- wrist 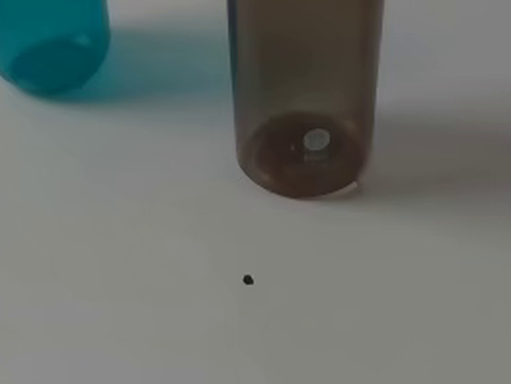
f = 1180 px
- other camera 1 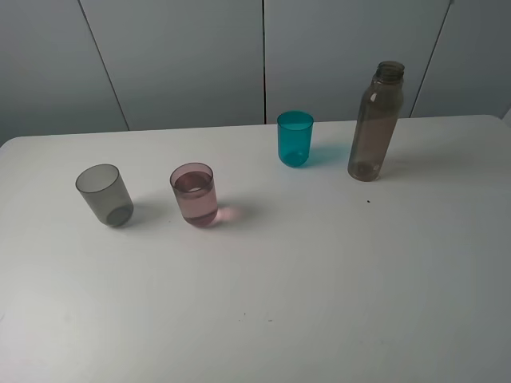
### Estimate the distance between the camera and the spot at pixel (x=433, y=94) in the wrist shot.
Roughly 59.3 centimeters.

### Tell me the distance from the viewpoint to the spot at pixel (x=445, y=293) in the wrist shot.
Roughly 49.7 centimeters.

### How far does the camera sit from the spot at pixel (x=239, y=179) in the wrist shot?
Roughly 54.8 centimeters.

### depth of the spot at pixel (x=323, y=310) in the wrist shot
Roughly 48.9 centimeters.

